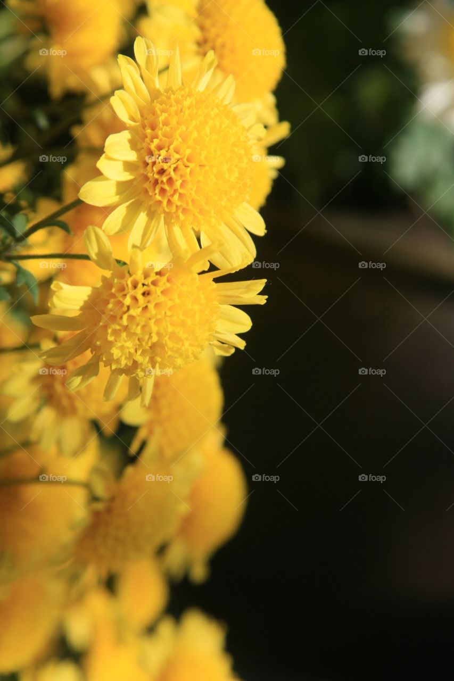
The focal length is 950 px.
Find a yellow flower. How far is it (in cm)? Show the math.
Pixel: (147, 316)
Endpoints: (34, 323), (265, 298)
Size in pixels = sqrt((265 - 34)^2 + (323 - 298)^2) = 232 px
Actual size: about 3.9 cm
Distance from the camera = focal length * actual size / size in pixels = 950 * 3.9 / 232 = 16.0 cm
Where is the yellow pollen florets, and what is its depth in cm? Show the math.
Pixel: (195, 158)
Endpoints: (179, 89), (208, 225)
Size in pixels = sqrt((208 - 179)^2 + (225 - 89)^2) = 139 px
Actual size: about 2.3 cm
Distance from the camera = focal length * actual size / size in pixels = 950 * 2.3 / 139 = 15.7 cm
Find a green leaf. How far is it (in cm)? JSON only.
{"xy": [26, 281], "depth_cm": 16.4}
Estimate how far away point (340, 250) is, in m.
0.193
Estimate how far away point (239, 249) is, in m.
0.166
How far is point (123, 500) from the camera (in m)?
0.184
